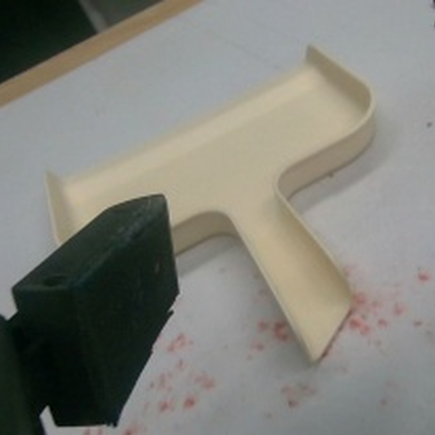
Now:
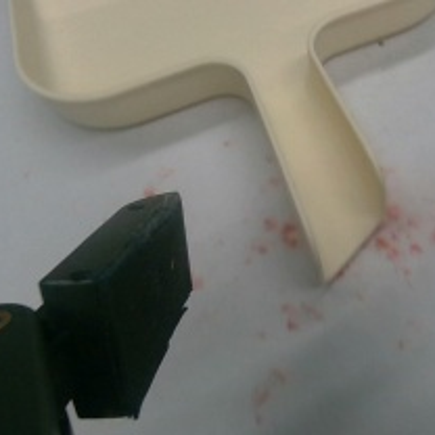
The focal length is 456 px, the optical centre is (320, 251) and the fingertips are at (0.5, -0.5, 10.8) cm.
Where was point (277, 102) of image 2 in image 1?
[256, 231]
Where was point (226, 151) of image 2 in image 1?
[223, 276]
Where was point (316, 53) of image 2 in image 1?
[281, 191]
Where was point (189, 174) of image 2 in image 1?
[194, 298]
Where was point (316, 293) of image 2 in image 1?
[308, 373]
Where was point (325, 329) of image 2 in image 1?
[319, 401]
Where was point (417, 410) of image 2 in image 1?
out of view
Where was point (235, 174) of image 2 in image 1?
[231, 292]
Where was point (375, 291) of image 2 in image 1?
[355, 363]
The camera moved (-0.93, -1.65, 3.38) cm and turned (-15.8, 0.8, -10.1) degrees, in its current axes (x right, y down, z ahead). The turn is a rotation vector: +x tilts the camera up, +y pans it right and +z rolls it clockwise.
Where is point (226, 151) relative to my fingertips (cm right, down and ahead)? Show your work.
Match in image 1: (223, 276)
Lens distortion: small
Without the rotation = (223, 276) rotated by (15.8, -0.8, 10.1) degrees = (222, 130)
Disparity in y = 130 - 151 = -21 px
Pixels from centre = 130 - 251 = -121 px
Depth = (focal length * move down - pixels from centre * move ahead) / disparity = (456 * (-1.65) - (-121) * 3.38) / (-21) = (-752.4 - (-408.98)) / (-21) = -343.42 / (-21) = 16.4 cm
Right of the camera = (x - centre x) * depth / focal length = (226 - 320) * 16.4 / 456 = -3.4 cm
Down from the camera = (y - centre y) * depth / focal length = (151 - 251) * 16.4 / 456 = -3.6 cm
Offset = (right, down, depth) - fingertips = (-3.4, -3.6, 16.4) - (0.5, -0.5, 10.8) = (-3.9, -3.1, 5.6) cm
Between the fingers? no
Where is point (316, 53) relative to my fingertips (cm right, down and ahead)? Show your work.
Match in image 1: (281, 191)
Lens distortion: small
Without the rotation = (281, 191) rotated by (15.8, -0.8, 10.1) degrees = (295, 48)
Disparity in x = 295 - 316 = -21 px
Pixels from centre = 295 - 320 = -25 px
Depth = (focal length * move right - pixels from centre * move ahead) / disparity = (456 * (-0.93) - (-25) * 3.38) / (-21) = (-424.08 - (-84.5)) / (-21) = -339.58 / (-21) = 16.2 cm
Right of the camera = (x - centre x) * depth / focal length = (316 - 320) * 16.2 / 456 = -0.1 cm
Down from the camera = (y - centre y) * depth / focal length = (53 - 251) * 16.2 / 456 = -7.0 cm
Offset = (right, down, depth) - fingertips = (-0.1, -7.0, 16.2) - (0.5, -0.5, 10.8) = (-0.6, -6.5, 5.4) cm
Between the fingers? no
